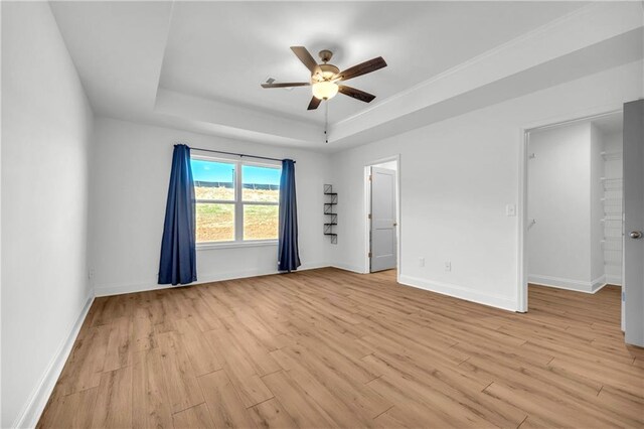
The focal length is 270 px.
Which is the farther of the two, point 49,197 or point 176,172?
point 176,172

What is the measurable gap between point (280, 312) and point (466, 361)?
1.85 metres

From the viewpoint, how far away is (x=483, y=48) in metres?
2.62

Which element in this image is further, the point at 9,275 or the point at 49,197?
the point at 49,197

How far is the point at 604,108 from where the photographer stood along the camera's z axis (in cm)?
250

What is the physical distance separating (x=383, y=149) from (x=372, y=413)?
3999 mm

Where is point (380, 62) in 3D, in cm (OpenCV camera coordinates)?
(49, -126, 229)

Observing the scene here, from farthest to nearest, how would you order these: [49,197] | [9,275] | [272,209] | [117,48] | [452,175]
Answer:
[272,209]
[452,175]
[117,48]
[49,197]
[9,275]

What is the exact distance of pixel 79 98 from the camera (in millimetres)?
2648

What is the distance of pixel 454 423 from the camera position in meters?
1.40

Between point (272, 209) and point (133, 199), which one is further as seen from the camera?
point (272, 209)

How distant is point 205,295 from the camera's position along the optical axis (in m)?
3.74

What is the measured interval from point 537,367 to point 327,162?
185 inches

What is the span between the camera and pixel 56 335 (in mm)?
1925

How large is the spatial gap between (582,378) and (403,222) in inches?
110

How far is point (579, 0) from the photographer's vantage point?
6.78 ft

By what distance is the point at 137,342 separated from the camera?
7.58 ft

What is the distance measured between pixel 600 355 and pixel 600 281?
3.00 metres

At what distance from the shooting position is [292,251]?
515 cm

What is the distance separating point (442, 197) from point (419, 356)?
7.85ft

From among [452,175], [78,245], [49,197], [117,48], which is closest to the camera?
[49,197]

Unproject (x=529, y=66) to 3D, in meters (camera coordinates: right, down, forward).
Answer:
(1.85, -1.31, 2.45)

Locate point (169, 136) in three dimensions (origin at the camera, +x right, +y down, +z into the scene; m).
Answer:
(-2.30, -1.17, 4.13)
